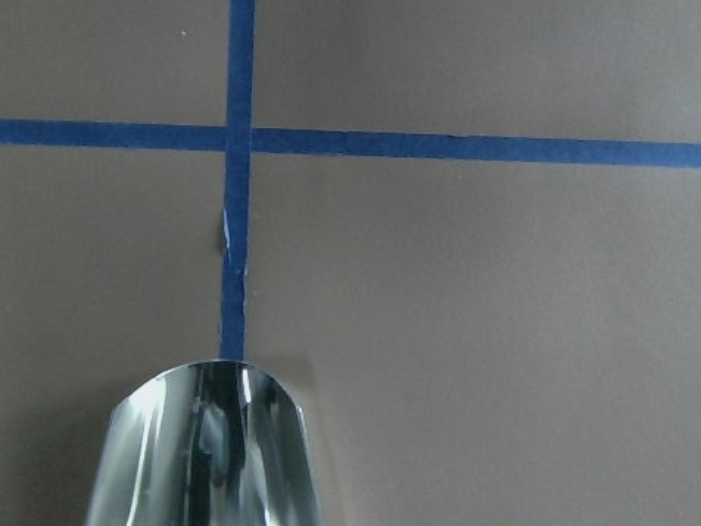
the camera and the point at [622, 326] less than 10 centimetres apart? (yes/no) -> No
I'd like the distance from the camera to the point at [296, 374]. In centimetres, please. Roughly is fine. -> 29 centimetres
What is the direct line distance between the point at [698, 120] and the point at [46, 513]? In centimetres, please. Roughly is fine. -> 32 centimetres
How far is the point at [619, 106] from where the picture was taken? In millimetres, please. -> 274 millimetres
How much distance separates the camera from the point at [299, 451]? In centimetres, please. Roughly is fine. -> 28 centimetres
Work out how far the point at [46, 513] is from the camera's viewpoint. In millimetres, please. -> 291 millimetres
